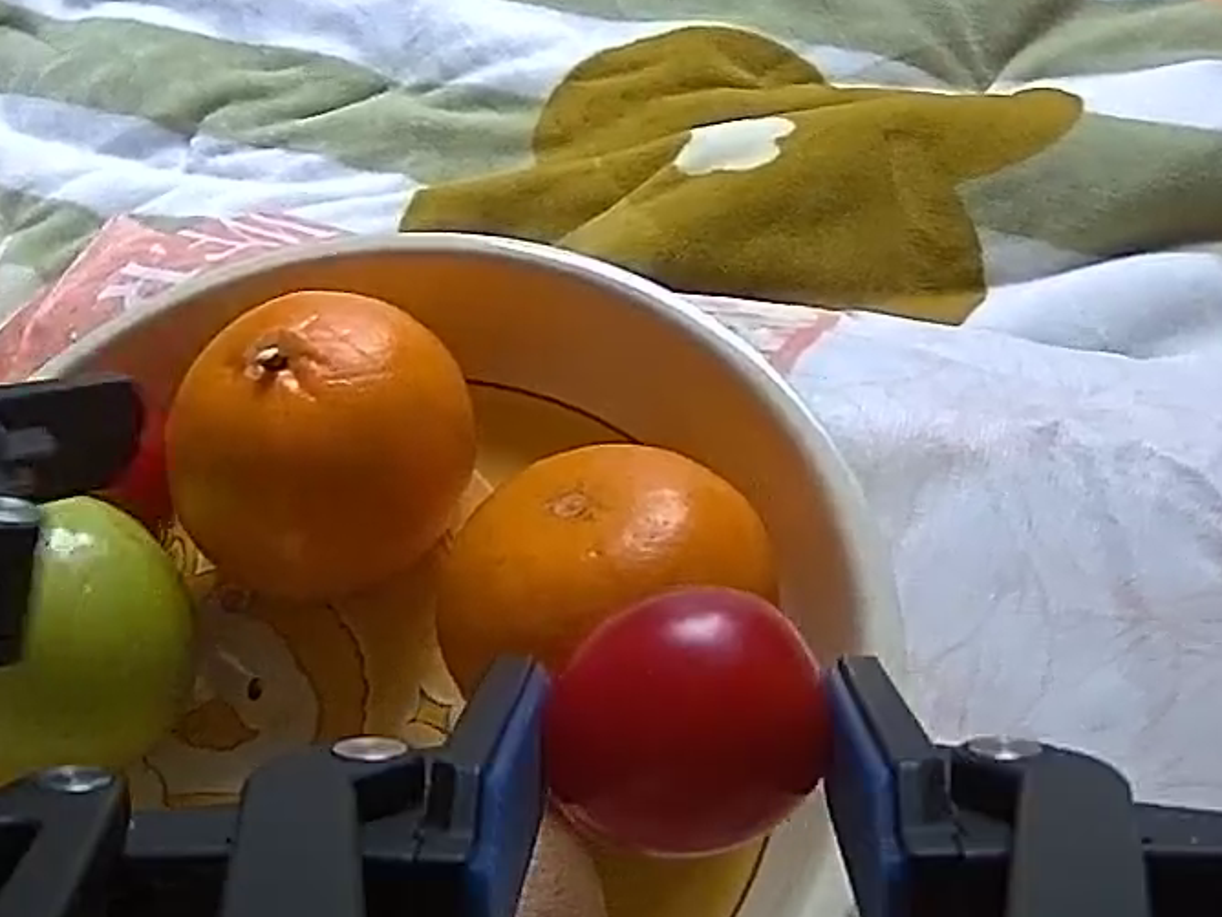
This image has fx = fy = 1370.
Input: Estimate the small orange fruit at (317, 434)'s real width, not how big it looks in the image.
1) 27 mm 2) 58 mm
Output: 2
